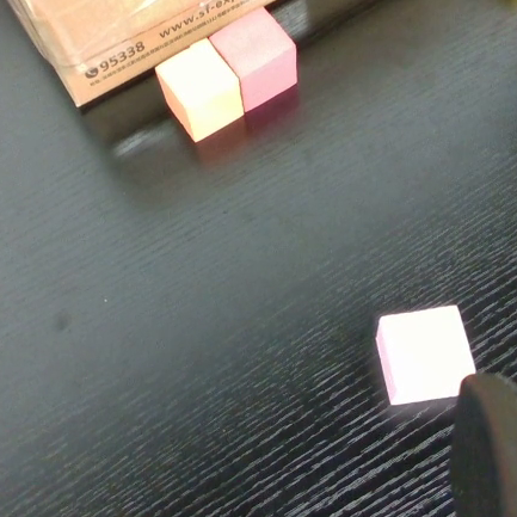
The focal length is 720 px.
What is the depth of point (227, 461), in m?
0.352
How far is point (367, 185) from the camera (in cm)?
40.9
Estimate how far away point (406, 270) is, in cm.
38.4
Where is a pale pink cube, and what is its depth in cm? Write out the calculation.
Position in the image: (423, 355)
Endpoints: (377, 363), (470, 347)
Size in the image = √((470 - 377)² + (363 - 347)²) = 94 px
True size ≈ 4.8 cm
Depth = focal length · true size / size in the image = 720 · 4.8 / 94 = 36.8 cm
